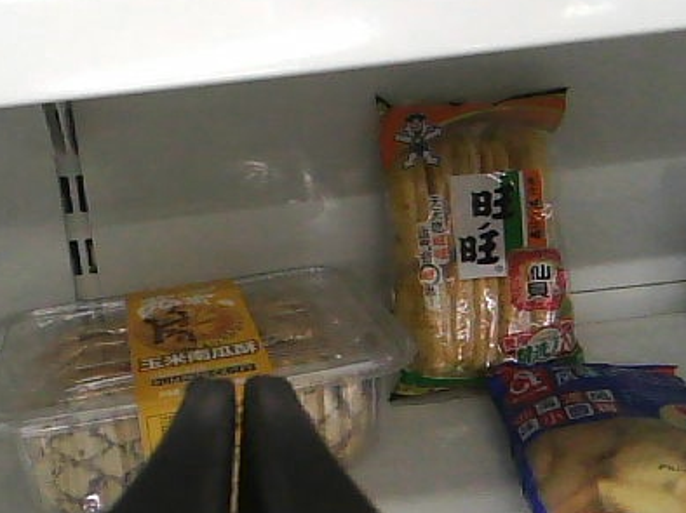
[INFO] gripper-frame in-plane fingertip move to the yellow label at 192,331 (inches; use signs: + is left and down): (+1.1, +6.5)
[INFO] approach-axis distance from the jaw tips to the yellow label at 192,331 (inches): 13.4
